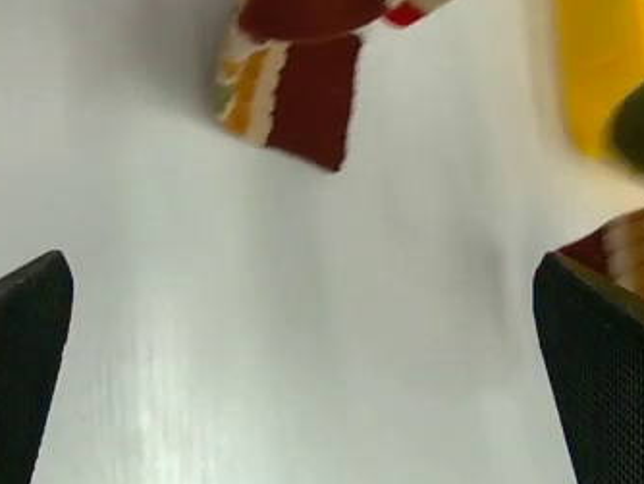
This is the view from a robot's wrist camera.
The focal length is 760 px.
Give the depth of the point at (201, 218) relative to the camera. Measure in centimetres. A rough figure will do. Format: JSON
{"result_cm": 30}
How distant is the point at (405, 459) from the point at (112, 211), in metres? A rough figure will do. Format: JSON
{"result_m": 0.17}
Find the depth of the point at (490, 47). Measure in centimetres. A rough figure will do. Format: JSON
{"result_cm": 42}
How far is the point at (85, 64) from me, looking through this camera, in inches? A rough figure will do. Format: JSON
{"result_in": 11}
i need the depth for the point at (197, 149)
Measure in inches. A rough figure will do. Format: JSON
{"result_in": 12}
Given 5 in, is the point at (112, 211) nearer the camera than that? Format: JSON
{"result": false}
